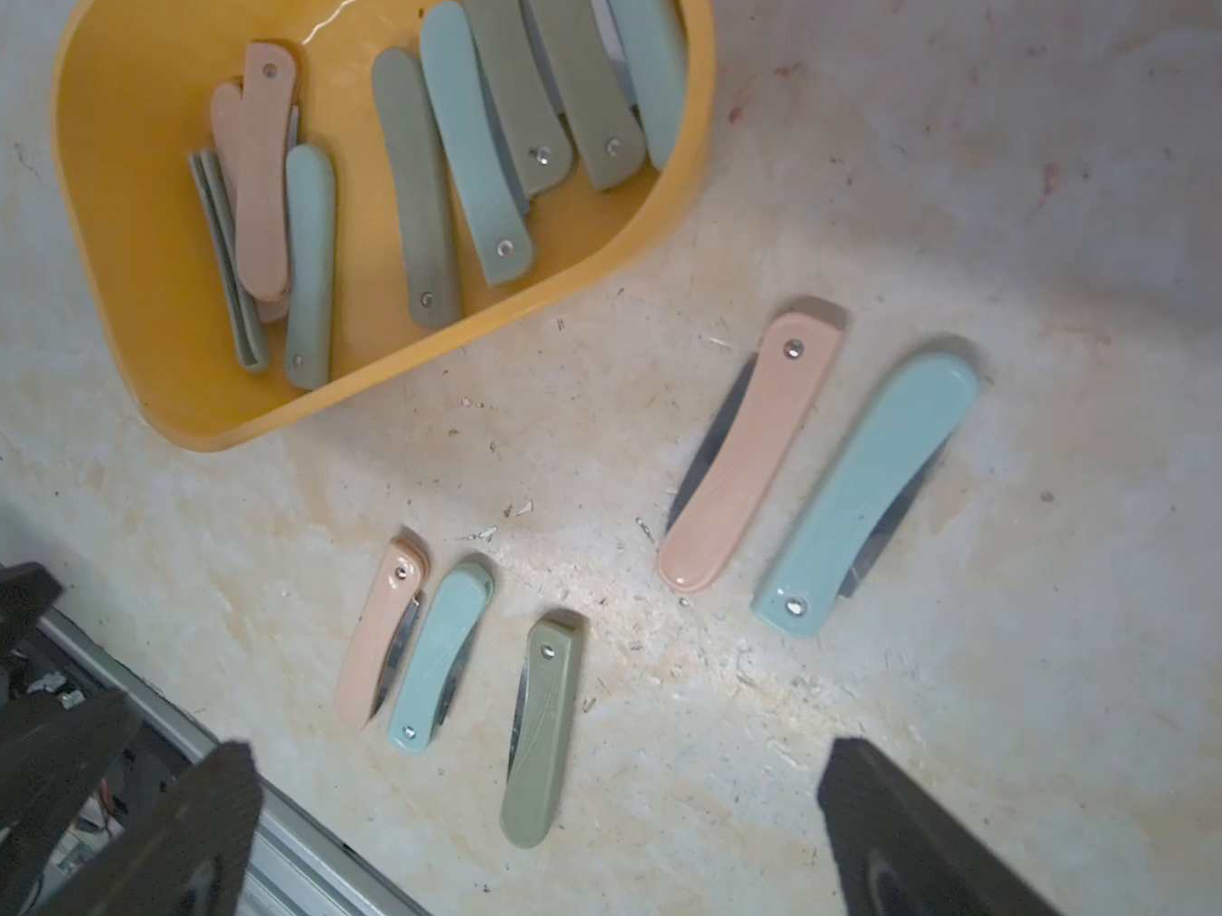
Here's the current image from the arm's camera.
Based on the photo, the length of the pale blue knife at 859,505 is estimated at 10 centimetres.
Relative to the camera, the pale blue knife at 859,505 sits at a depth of 19 centimetres.
